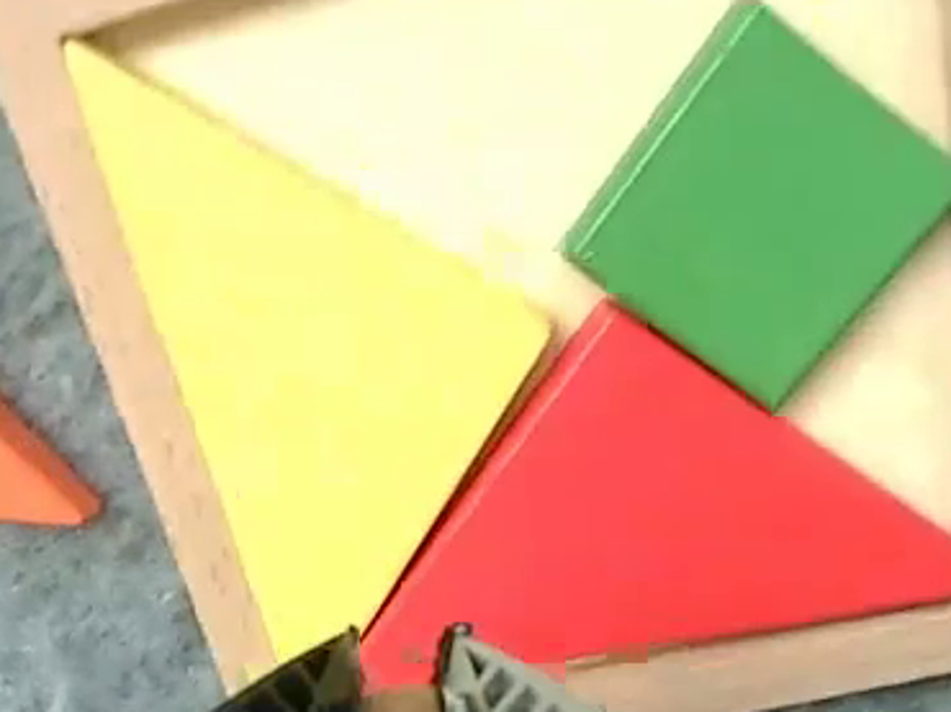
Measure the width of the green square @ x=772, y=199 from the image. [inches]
1.4 in

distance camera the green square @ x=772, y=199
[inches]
5.5 in

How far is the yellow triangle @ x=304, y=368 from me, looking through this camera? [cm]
14.8 cm

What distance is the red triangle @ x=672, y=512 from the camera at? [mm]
155 mm

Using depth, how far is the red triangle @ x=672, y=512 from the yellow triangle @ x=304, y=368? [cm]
5.2 cm

